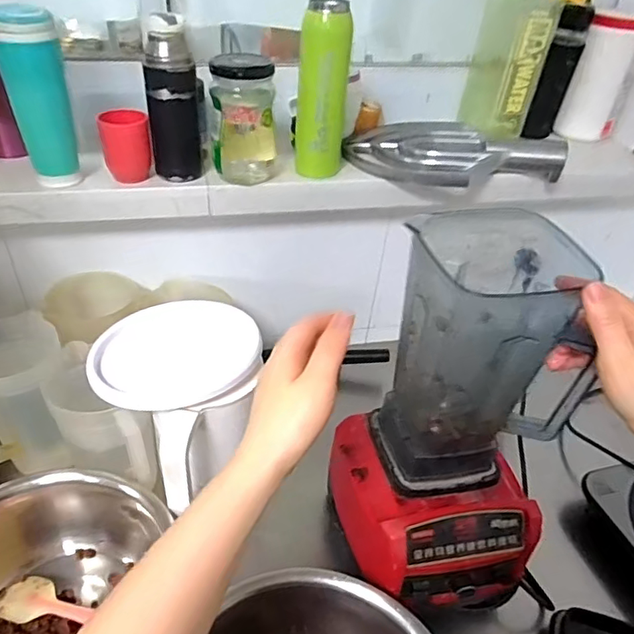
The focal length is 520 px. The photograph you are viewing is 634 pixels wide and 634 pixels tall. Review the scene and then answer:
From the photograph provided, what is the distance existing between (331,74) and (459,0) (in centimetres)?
40.1

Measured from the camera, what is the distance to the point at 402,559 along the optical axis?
20.65 inches

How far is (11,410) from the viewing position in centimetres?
67.1

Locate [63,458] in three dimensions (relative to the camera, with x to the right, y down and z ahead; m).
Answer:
(-0.351, 0.197, 0.683)

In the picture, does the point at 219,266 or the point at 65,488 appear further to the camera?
the point at 219,266

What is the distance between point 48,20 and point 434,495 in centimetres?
73.1

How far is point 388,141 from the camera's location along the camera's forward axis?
2.897 feet

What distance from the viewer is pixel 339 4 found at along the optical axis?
0.714 metres

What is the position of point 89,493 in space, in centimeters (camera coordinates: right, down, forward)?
(-26.0, 20.2, 56.1)

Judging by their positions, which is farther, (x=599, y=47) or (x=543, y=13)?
(x=599, y=47)

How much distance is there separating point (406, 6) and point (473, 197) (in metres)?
0.361

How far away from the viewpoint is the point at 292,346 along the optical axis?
1.256 feet

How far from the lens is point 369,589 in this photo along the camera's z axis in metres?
0.522

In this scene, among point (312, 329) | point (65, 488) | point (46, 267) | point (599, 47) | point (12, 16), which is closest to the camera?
point (312, 329)

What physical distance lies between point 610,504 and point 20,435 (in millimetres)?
834

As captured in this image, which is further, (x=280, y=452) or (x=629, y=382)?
(x=629, y=382)

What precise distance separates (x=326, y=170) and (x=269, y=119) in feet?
0.405

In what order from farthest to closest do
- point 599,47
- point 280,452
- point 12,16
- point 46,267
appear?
point 599,47, point 46,267, point 12,16, point 280,452

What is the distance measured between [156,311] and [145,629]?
483mm

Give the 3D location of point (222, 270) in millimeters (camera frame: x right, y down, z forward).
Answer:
(-184, -84, 1003)

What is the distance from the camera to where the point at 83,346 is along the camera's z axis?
0.674 meters

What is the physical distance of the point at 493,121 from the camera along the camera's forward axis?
3.158 ft

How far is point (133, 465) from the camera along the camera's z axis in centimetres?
60.3
